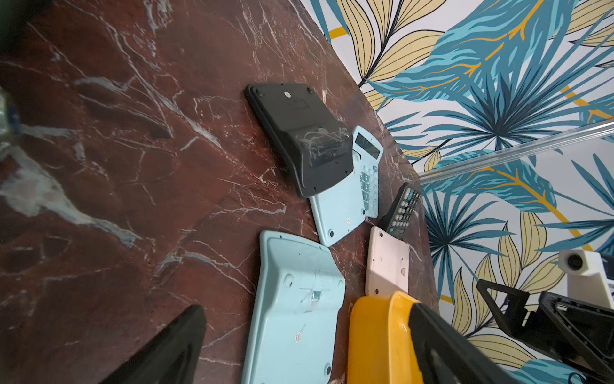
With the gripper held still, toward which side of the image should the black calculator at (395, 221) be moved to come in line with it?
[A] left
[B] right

A

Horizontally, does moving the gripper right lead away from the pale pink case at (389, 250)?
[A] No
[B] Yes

A

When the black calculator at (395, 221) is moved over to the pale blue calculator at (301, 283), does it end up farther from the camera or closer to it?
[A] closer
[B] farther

A

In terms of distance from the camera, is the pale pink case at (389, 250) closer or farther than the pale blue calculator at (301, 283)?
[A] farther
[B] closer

A

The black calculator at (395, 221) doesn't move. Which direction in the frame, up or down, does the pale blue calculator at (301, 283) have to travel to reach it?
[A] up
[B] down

A

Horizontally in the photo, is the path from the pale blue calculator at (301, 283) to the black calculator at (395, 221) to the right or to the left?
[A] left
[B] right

B

